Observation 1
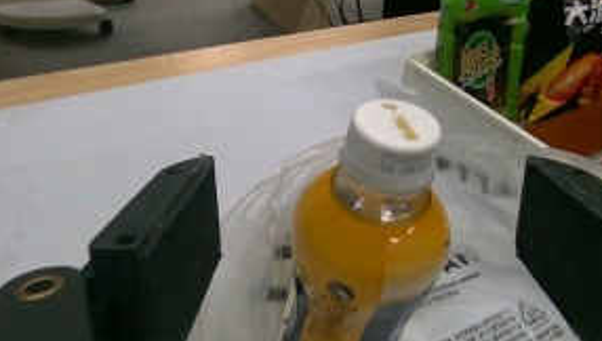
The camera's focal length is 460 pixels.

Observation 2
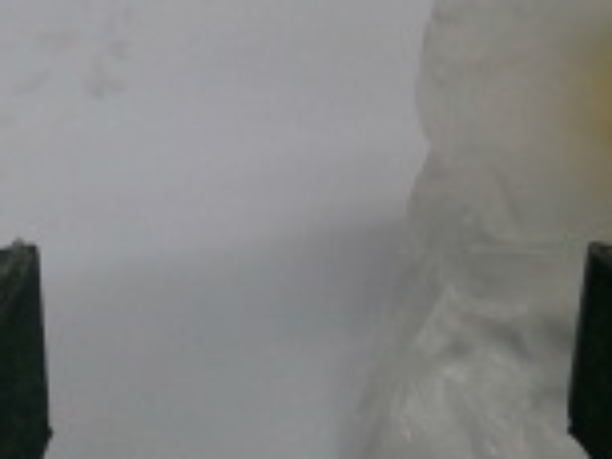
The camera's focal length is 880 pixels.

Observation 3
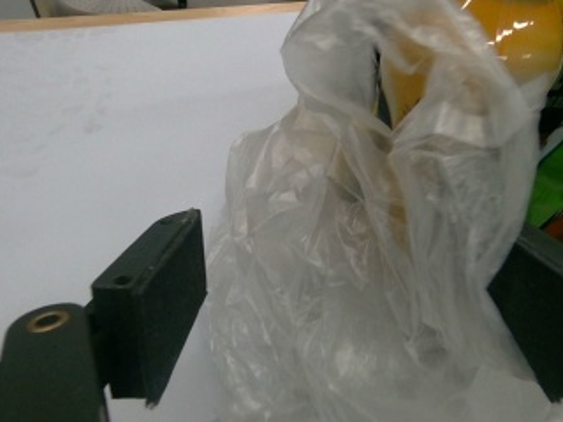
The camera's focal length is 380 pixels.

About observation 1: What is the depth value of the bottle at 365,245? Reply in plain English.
Roughly 14.8 centimeters.
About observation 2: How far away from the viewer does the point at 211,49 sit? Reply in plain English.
Close to 29.9 centimeters.
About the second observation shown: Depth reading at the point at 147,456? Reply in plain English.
It's roughly 18.4 centimeters from the lens.
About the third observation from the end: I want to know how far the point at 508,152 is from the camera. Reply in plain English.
I'd say 25.9 centimeters.
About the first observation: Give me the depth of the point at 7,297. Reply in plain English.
6.6 centimeters.
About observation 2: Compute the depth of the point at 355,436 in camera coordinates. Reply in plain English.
Depth: 19.8 centimeters.
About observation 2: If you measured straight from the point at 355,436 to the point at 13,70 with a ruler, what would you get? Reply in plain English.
Roughly 16.1 centimeters in a straight line.
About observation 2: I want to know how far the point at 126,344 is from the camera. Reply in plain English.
I'd estimate 20.4 centimeters.
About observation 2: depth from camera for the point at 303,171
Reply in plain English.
The camera is 26.2 centimeters from the point at 303,171.
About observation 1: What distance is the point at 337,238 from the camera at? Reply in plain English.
Its depth is about 15.1 centimeters.
